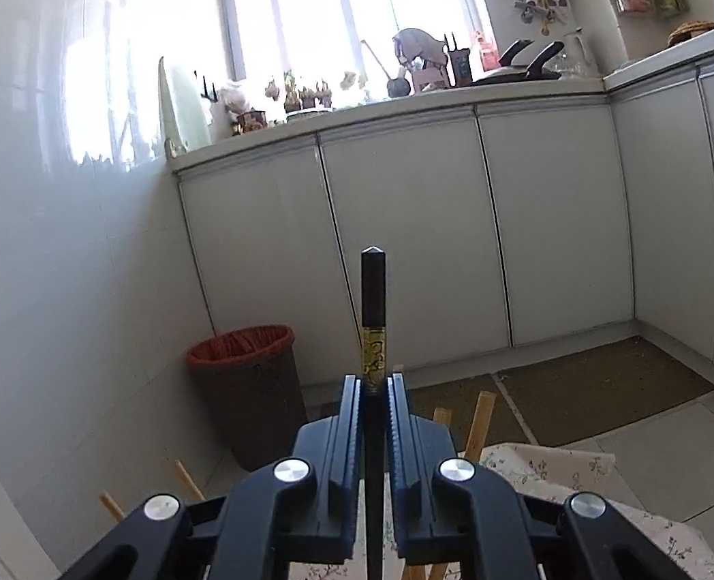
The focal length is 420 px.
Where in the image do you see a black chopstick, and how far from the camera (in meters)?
(374,313), 0.121 meters

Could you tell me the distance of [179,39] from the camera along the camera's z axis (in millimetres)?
1104

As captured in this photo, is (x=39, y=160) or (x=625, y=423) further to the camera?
(x=625, y=423)

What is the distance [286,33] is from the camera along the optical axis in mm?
1540

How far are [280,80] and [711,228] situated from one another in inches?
61.95

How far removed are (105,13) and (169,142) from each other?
1.349 ft

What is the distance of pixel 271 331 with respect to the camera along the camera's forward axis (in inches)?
41.03

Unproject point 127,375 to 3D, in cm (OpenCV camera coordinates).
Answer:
(-44.8, 16.7, 71.8)

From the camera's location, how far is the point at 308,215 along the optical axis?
1.04m

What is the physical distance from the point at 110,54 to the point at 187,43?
514mm

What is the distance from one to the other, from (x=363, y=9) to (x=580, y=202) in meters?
1.23

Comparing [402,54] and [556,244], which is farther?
[402,54]

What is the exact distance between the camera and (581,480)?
1.348 feet

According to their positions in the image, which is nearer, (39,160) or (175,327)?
(39,160)

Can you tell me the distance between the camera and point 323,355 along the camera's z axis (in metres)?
1.13

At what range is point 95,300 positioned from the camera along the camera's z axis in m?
0.66

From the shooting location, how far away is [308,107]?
154.1cm

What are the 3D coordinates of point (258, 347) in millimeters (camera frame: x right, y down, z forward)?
(-254, 147, 1055)
